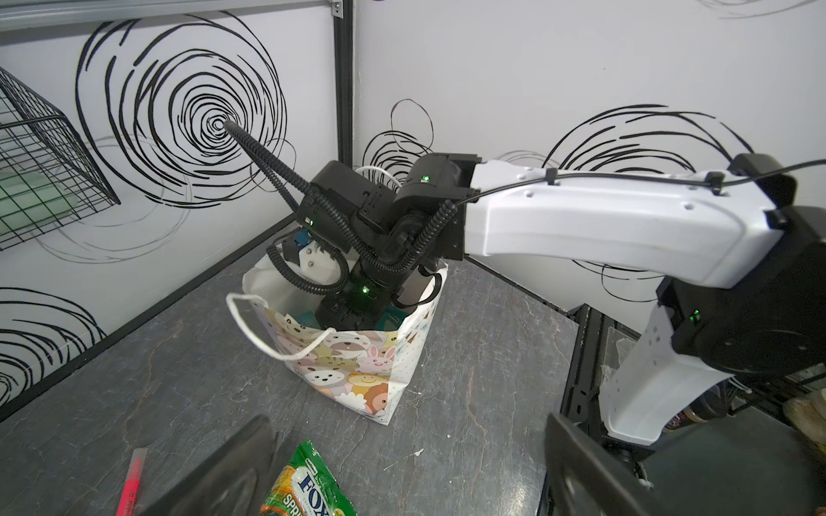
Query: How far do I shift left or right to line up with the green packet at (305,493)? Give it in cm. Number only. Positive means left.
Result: 13.3
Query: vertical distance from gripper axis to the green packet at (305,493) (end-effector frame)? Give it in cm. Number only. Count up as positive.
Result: -32.5
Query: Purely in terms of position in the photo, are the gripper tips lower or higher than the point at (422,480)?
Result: higher
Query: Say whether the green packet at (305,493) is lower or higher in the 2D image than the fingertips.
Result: lower
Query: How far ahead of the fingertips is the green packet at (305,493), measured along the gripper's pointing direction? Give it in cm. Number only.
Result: 14.0
